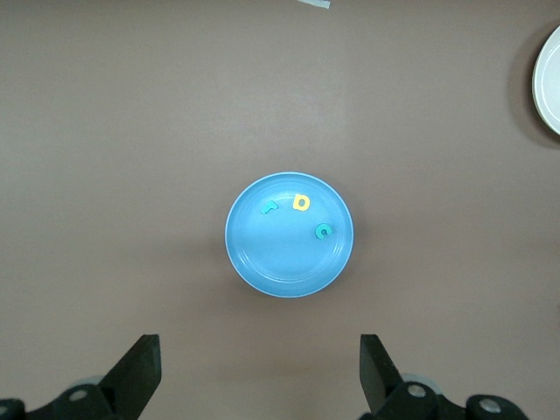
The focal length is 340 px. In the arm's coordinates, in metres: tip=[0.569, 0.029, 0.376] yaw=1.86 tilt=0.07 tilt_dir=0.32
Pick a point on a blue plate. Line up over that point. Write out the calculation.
Blue plate: pixel (289, 225)
Going straight down, the gripper lands at: (275, 215)
Gap right in the picture ≈ 0.021 m
Gap up in the picture ≈ -0.017 m
Picture right, in the arm's axes = (cos(yaw), sin(yaw)) = (cos(1.86), sin(1.86)) = (-0.285, 0.958)
Picture up, in the arm's axes = (-sin(yaw), cos(yaw)) = (-0.958, -0.285)
Move = gap right * picture right + gap up * picture up = 0.021 * (-0.285, 0.958) + (-0.017) * (-0.958, -0.285) = (0.010, 0.025) m
Goal = tip + move = (0.569, 0.029) + (0.010, 0.025) = (0.579, 0.054) m
Length of the move = sqrt(0.010^2 + 0.025^2) = 0.027 m
Already lined up (within 0.02 m)? 0.027 >= 0.02, so no
